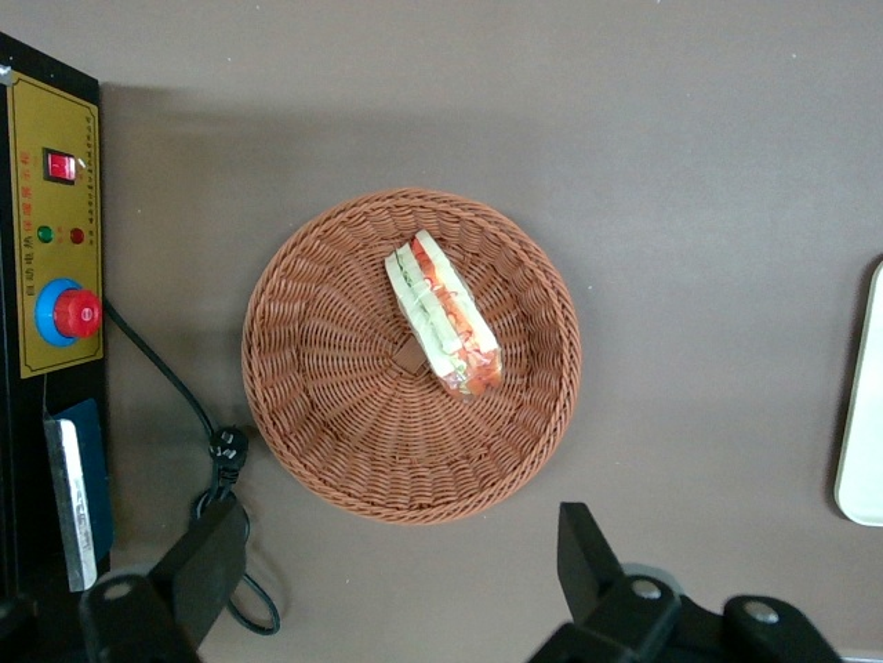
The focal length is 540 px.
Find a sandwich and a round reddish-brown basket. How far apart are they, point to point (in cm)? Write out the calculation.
Sandwich: pixel (444, 316), depth ≈ 40.0 cm
Round reddish-brown basket: pixel (316, 415), depth ≈ 51.5 cm
Offset across the image ≈ 15.3 cm
Depth offset = 51.5 - 40.0 = 11.5 cm
Straight-line distance = sqrt(offset across the image^2 + depth offset^2) = sqrt(15.3^2 + 11.5^2) = 19.1 cm
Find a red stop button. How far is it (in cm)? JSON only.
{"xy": [79, 314], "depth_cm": 44.7}
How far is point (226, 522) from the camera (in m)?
0.135
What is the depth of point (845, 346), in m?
0.499
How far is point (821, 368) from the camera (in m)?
0.503
